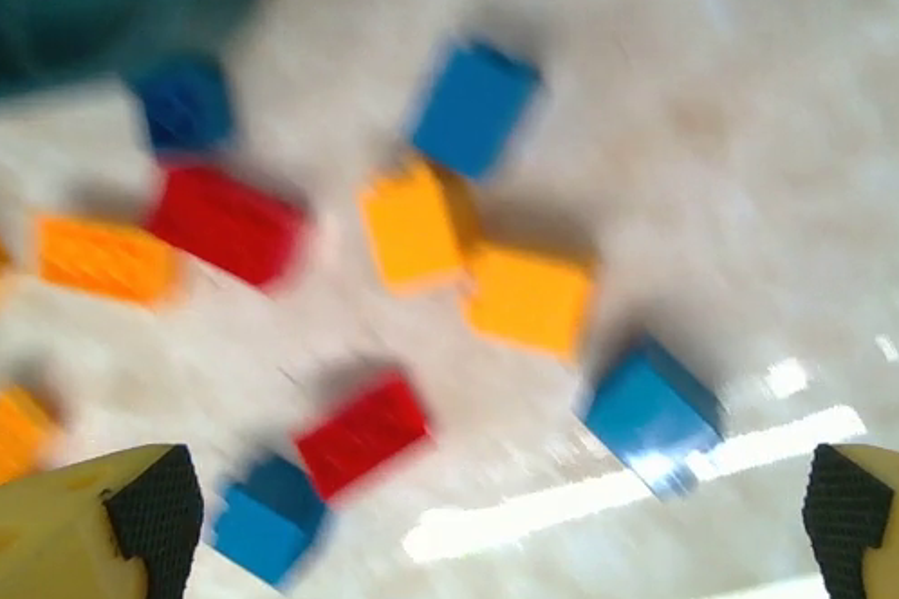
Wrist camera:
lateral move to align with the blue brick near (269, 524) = Left by 3.6 in
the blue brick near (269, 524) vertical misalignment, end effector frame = Down by 6.4 in
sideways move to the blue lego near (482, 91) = Left by 0.2 in
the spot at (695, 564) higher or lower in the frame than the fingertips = Lower
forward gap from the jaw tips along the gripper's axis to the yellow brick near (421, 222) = 6.1 in
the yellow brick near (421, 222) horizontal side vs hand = Left
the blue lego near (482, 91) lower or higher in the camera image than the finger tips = Higher
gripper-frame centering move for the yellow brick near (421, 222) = Left by 1.1 in / down by 1.6 in
